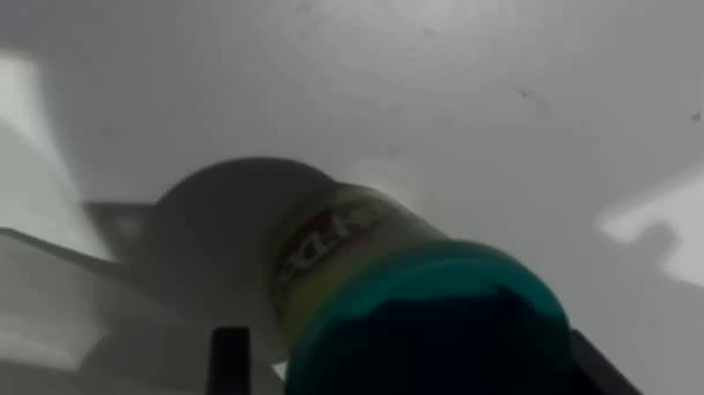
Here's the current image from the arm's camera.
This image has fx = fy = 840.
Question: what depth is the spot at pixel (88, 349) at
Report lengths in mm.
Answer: Roughly 167 mm.

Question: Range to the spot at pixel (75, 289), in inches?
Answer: Roughly 6.5 in.

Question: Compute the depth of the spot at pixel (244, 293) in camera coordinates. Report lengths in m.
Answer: Roughly 0.189 m.

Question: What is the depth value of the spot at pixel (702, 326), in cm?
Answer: Roughly 23.5 cm.

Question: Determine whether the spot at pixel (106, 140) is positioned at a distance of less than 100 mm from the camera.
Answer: No.

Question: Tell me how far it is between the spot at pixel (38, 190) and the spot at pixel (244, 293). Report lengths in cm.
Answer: Roughly 5.1 cm.

